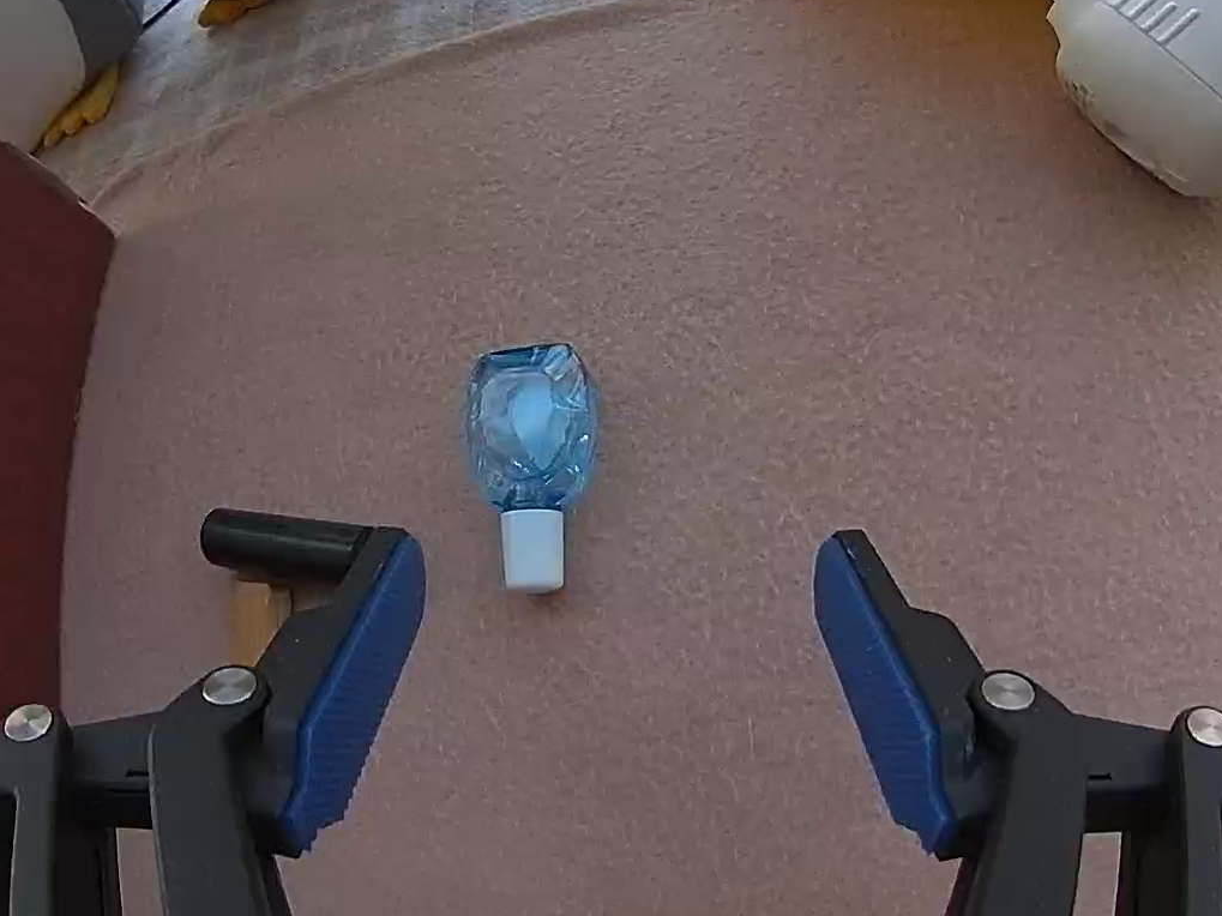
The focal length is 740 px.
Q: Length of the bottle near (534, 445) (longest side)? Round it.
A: 6 cm
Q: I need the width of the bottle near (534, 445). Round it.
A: 3 cm
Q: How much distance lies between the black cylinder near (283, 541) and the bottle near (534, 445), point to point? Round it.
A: 7 cm
